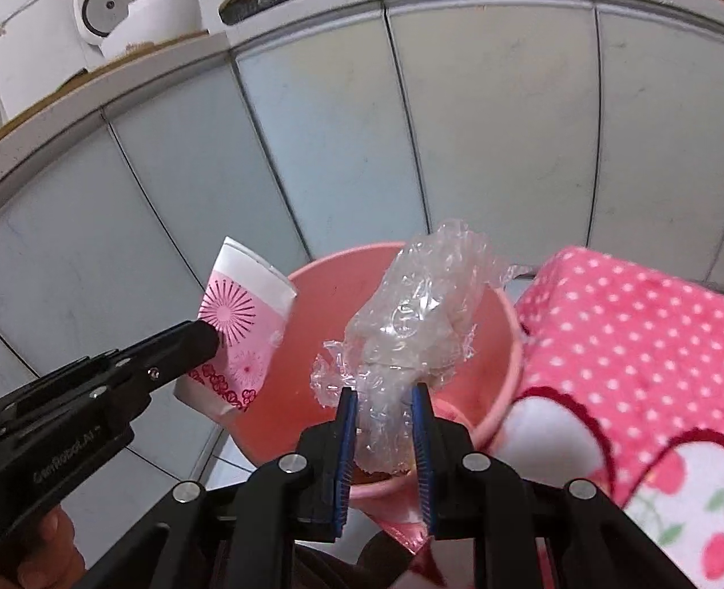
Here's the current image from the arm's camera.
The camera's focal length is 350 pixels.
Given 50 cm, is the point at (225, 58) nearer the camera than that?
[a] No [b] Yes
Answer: a
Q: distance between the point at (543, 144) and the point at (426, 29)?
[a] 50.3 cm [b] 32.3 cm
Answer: b
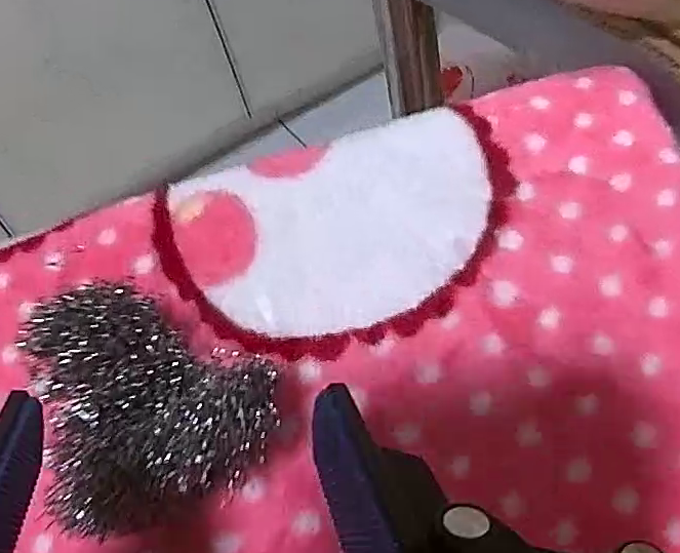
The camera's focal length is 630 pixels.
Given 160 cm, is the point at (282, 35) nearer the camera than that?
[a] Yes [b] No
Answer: a
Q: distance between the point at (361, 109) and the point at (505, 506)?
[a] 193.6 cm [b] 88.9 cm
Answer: b
